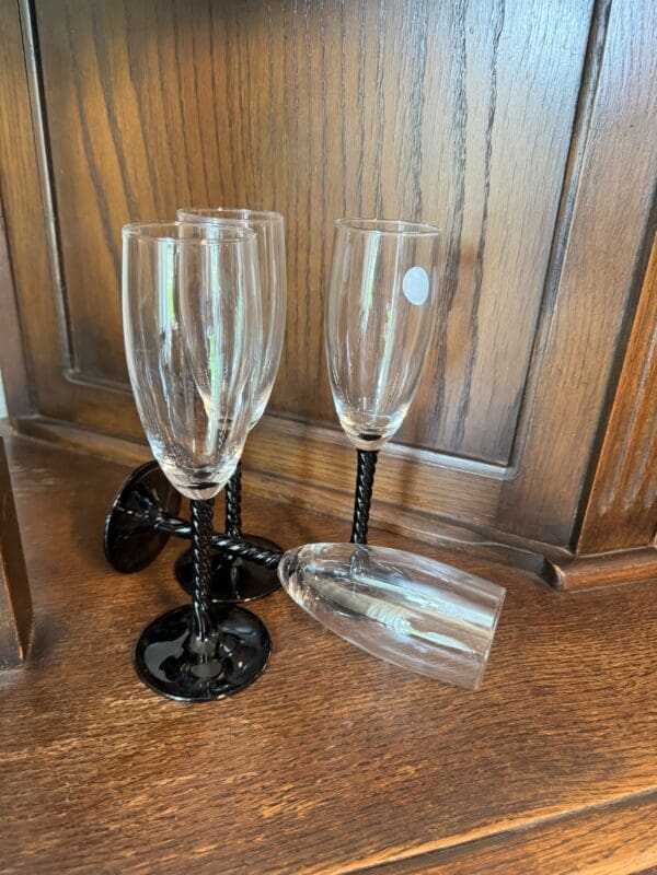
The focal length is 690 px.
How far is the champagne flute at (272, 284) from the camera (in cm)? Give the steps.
Endpoints: (235, 208), (233, 603)
Real size: about 27.8 cm
Size in pixels = sqrt((235 - 233)^2 + (603 - 208)^2) = 395 px
Distance from the camera = focal length * real size / size in pixels = 690 * 27.8 / 395 = 48.6 cm
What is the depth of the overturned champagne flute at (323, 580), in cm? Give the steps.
Endpoints: (112, 507), (494, 638)
Real size: about 26.0 cm
Size in pixels = sqrt((494 - 112)^2 + (638 - 507)^2) = 404 px
Distance from the camera = focal length * real size / size in pixels = 690 * 26.0 / 404 = 44.4 cm
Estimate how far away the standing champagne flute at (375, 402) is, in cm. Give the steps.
Endpoints: (389, 220), (357, 545)
Real size: about 22.5 cm
Size in pixels = sqrt((389 - 357)^2 + (545 - 220)^2) = 327 px
Distance from the camera = focal length * real size / size in pixels = 690 * 22.5 / 327 = 47.5 cm
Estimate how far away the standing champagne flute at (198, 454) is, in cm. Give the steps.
Endpoints: (189, 224), (201, 701)
Real size: about 26.7 cm
Size in pixels = sqrt((201 - 189)^2 + (701 - 224)^2) = 477 px
Distance from the camera = focal length * real size / size in pixels = 690 * 26.7 / 477 = 38.6 cm
